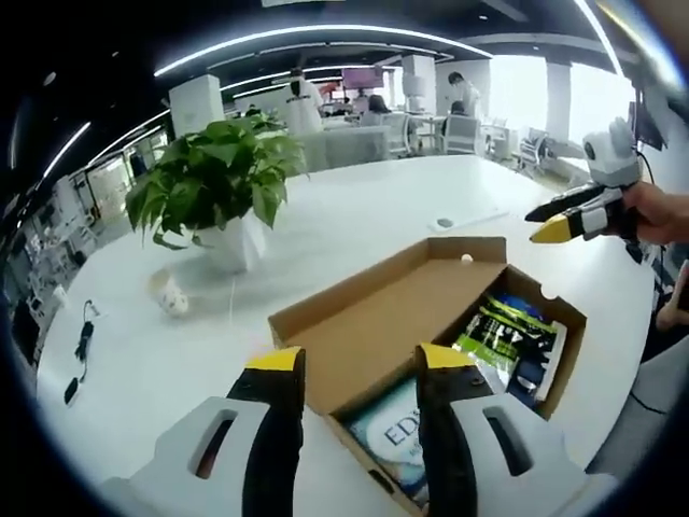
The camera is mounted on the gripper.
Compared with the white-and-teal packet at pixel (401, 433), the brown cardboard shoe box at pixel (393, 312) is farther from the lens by 4.9 in.
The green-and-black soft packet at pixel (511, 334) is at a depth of 8.1 in.
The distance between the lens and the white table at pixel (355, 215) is 23.1 in.
